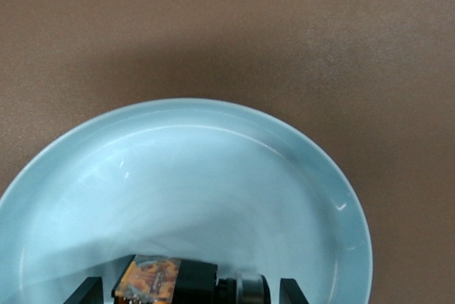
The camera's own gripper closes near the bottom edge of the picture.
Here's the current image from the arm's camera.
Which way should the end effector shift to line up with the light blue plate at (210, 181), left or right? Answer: Pretty sure it's right.
